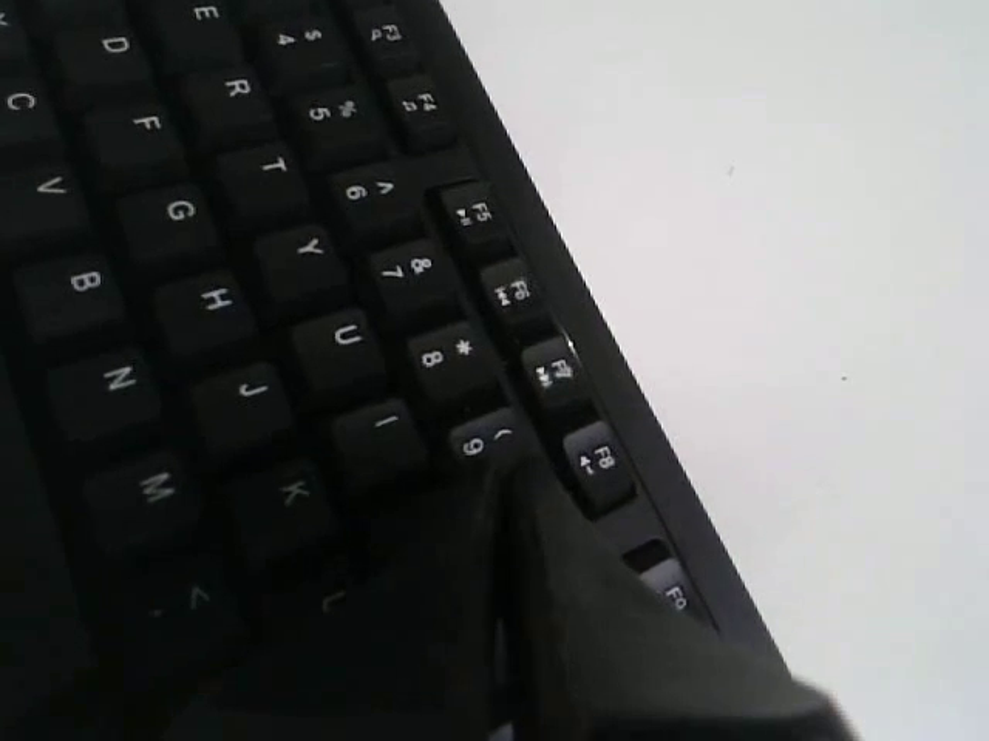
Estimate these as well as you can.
The TCP, moving up or down in the tool frame to center on the keyboard at (297, 300), needs to go 0.03m up.
The estimated depth of the keyboard at (297, 300) from the camera is 0.14m.
Centering the tool tip on the keyboard at (297, 300) calls for a sideways translation of 0.04m to the left.
